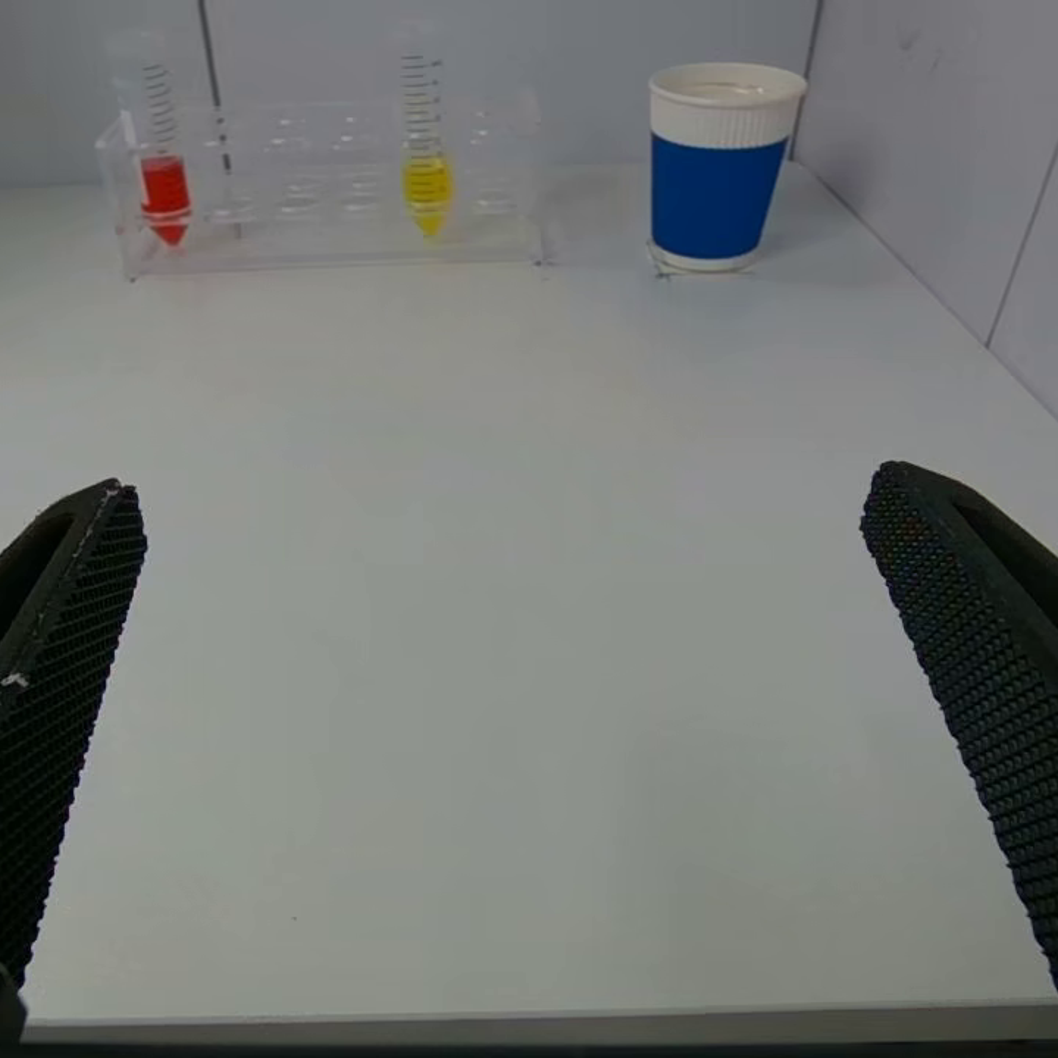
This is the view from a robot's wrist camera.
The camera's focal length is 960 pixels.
the blue-and-white cup width: 63 mm.
length (the blue-and-white cup): 111 mm.
range to the blue-and-white cup: 455 mm.
